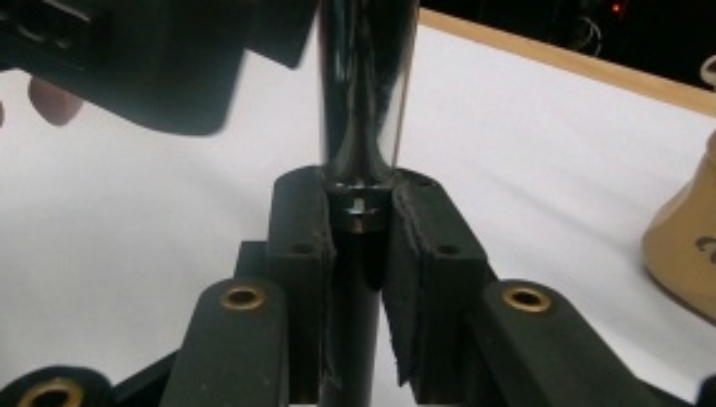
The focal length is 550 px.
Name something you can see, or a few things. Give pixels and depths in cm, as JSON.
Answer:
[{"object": "brush", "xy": [360, 204], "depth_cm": 9.2}]

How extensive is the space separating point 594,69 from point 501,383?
1.630 ft

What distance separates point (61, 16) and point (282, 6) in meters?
0.056

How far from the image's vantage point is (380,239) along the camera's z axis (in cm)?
9.5

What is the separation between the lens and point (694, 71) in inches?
62.86

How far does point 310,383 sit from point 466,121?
30.9 centimetres

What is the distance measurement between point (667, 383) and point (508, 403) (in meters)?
0.176

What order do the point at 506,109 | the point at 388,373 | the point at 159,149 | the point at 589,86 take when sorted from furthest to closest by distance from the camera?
1. the point at 589,86
2. the point at 506,109
3. the point at 159,149
4. the point at 388,373

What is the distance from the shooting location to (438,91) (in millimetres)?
403

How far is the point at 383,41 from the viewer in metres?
0.084

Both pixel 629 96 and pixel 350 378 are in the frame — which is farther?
pixel 629 96

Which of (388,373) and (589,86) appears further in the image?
(589,86)

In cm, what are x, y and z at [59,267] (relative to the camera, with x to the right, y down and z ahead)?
(-13.6, 2.9, 23.6)

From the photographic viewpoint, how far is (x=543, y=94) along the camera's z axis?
403 mm

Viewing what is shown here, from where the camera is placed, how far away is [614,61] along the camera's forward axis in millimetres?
1885

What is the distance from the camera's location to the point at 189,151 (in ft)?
1.048

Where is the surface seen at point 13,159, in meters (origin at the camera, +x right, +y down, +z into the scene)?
(-0.204, -0.026, 0.303)

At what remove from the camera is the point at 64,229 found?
256mm
